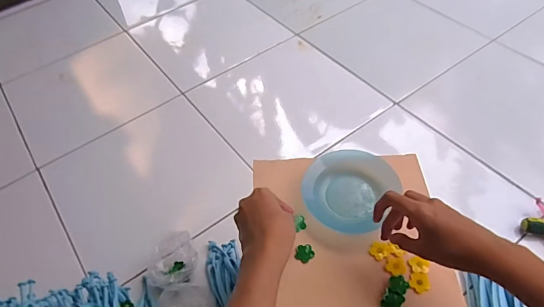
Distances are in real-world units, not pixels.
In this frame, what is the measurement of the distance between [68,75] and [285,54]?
0.611 metres

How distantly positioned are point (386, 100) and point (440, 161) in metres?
0.226

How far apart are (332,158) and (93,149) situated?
2.107 feet

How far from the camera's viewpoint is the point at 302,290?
469 mm

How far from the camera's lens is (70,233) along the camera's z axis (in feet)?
2.669

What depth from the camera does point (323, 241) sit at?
19.90 inches

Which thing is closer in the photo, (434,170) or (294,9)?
(434,170)

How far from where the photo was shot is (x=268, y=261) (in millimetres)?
348

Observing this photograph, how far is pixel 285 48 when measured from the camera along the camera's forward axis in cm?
113.6

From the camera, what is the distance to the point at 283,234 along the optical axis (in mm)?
378

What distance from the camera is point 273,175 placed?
55.9cm

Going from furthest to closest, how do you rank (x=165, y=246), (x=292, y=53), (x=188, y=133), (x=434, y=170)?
(x=292, y=53), (x=188, y=133), (x=434, y=170), (x=165, y=246)

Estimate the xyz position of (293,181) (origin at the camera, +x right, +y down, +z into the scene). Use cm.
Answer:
(3.0, 3.8, 54.7)

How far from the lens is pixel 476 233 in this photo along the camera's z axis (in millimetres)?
369

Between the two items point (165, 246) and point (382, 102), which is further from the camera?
point (382, 102)

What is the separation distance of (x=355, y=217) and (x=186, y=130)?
55.7 centimetres

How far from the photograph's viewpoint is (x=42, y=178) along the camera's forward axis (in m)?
0.896

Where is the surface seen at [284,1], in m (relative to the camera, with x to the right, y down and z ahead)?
(0.041, -0.490, 1.272)

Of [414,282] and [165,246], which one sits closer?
[414,282]

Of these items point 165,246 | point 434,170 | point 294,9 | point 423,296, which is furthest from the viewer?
point 294,9

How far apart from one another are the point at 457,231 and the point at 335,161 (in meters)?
0.204

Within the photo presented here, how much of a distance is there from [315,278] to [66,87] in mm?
919

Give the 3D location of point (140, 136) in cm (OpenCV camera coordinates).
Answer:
(-31.8, -4.2, 95.0)
